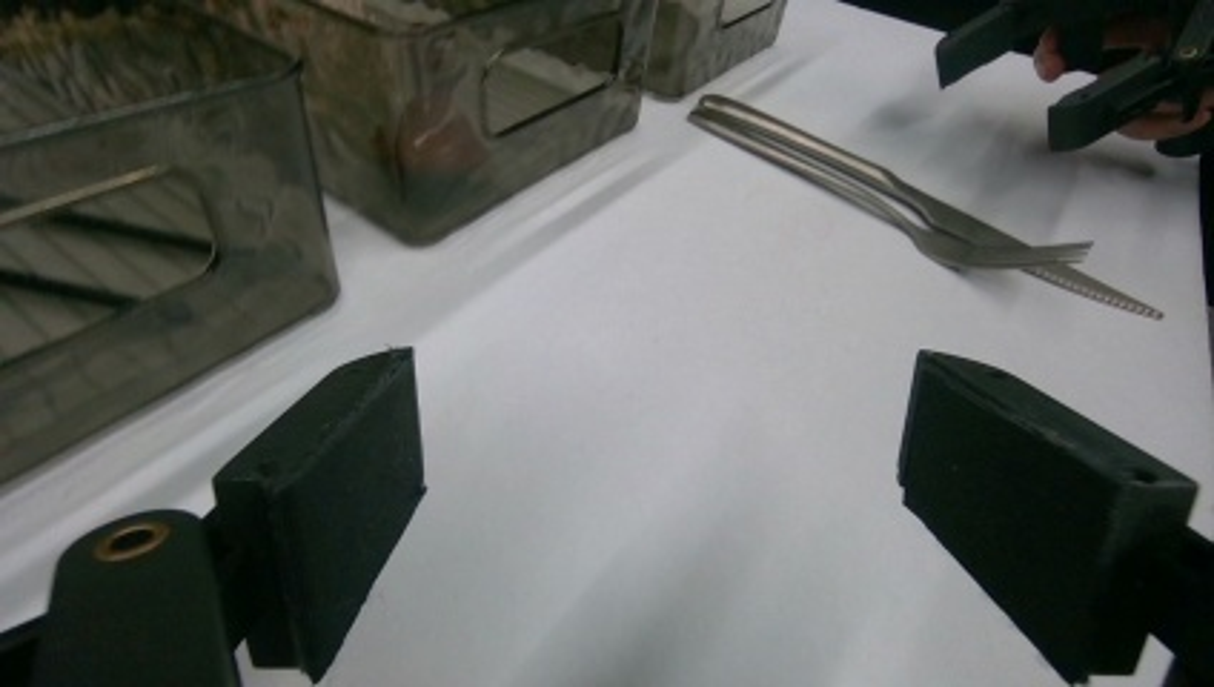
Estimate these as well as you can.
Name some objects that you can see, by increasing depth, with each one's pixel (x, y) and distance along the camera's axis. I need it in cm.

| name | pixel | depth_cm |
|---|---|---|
| transparent gray plastic bin | [428, 115] | 19.9 |
| transparent gray plastic bin | [161, 210] | 22.4 |
| metal fork | [934, 227] | 28.2 |

